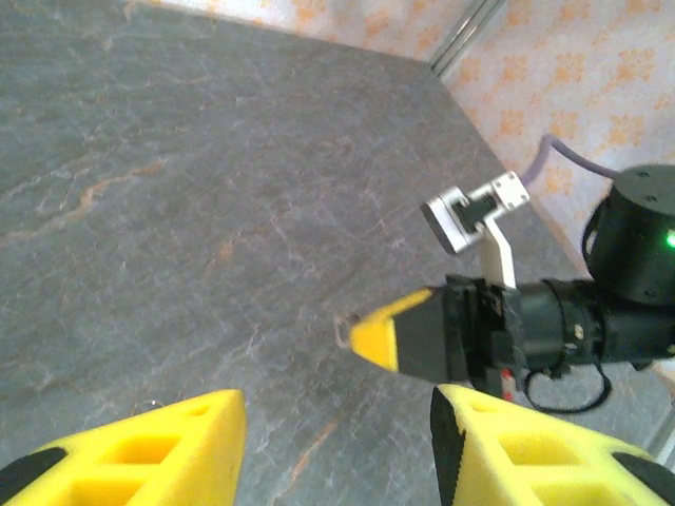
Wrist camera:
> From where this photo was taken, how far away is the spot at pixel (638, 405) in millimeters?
~543 millimeters
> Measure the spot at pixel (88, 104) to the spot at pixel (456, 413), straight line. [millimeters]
~415 millimeters
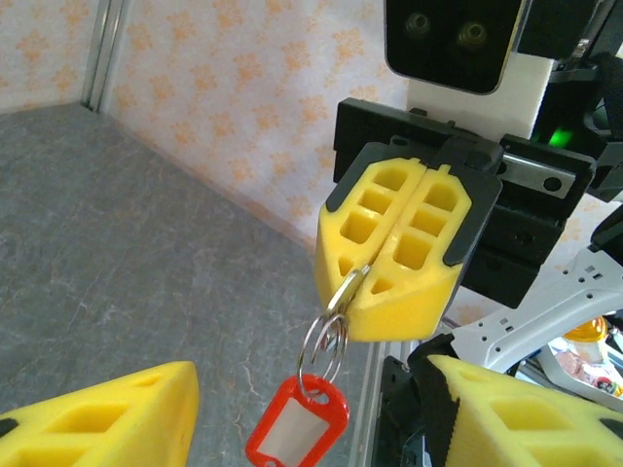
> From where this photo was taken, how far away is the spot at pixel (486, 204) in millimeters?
~126 millimeters
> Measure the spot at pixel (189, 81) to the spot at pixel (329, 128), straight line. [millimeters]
~291 millimeters
